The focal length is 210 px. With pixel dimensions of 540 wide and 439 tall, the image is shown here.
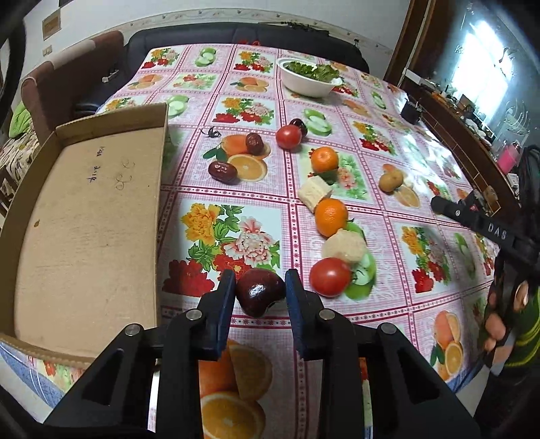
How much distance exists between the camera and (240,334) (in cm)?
13.6

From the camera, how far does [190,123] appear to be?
0.883 feet

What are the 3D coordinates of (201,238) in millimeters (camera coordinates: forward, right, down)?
(176, -50, 14)

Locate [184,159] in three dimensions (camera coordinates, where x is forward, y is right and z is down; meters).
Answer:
(0.226, -0.089, -0.073)

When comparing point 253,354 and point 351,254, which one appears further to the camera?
point 351,254

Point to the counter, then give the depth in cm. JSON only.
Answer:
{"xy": [338, 84], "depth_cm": 33.2}

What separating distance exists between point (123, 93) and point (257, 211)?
40.1 cm

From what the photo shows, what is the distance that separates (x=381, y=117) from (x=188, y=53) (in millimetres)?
519

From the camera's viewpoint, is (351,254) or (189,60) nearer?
(351,254)

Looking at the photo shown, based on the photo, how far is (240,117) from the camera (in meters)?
0.292

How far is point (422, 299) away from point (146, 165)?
34.3 cm

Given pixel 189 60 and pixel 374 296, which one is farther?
pixel 189 60

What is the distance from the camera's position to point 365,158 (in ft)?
0.936

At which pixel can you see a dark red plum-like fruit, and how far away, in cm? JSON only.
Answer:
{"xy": [260, 290], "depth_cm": 10.9}

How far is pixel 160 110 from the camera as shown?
23.5 centimetres

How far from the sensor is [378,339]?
6.1 centimetres

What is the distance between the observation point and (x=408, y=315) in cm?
15.2

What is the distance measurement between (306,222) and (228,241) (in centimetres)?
7.9

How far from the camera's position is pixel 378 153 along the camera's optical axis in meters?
0.302

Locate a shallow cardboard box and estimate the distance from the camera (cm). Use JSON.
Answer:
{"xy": [84, 220], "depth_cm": 15.4}
